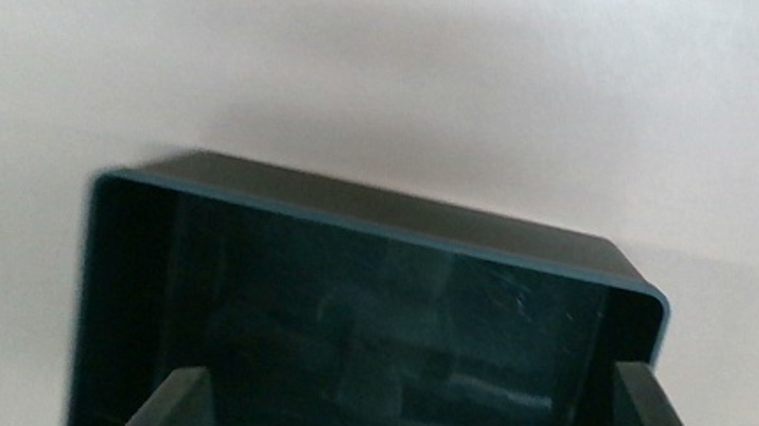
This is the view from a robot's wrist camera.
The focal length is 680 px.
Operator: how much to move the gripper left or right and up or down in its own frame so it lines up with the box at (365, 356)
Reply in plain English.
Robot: The gripper should go 0.050 m to the left and 0.130 m down.
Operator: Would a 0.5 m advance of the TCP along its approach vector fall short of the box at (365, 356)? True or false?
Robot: False
